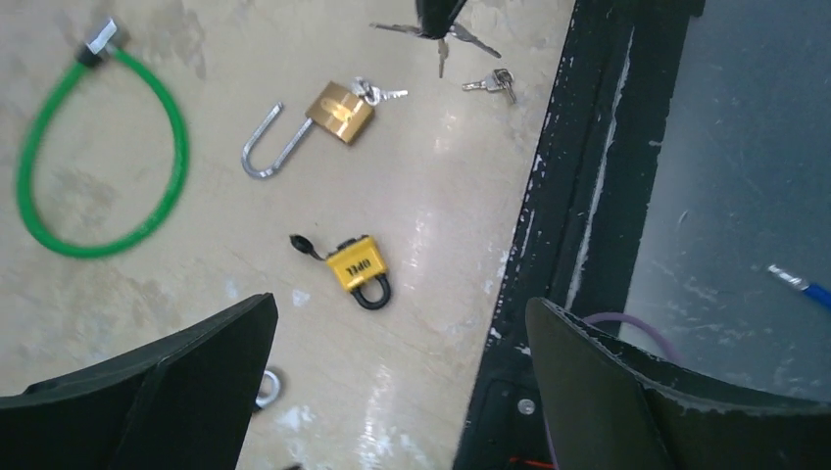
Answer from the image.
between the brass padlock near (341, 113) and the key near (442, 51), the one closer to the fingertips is the brass padlock.
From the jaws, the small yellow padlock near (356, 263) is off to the left as seen in the photo.
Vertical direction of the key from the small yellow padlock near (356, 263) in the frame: up
